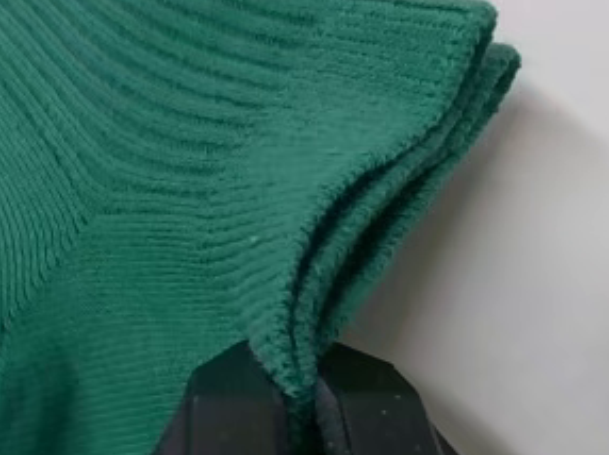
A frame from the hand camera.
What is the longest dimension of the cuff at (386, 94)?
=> Somewhere around 4.2 cm.
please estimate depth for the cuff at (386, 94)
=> The camera is 9.4 cm from the cuff at (386, 94).
